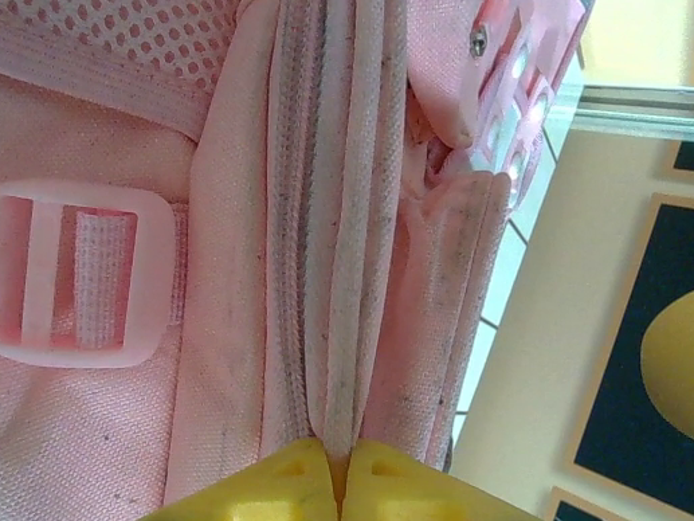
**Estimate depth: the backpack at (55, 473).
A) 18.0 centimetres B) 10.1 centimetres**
B

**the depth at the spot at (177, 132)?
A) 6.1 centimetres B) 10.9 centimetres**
B

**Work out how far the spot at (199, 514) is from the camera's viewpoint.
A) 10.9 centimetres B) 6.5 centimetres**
B

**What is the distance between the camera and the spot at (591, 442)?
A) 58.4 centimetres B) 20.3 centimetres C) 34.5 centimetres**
A

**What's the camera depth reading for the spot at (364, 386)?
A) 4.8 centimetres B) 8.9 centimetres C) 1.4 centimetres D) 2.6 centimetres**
B

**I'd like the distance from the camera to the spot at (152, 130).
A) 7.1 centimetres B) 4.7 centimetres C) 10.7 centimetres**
C

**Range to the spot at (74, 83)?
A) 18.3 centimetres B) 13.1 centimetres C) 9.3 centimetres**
C

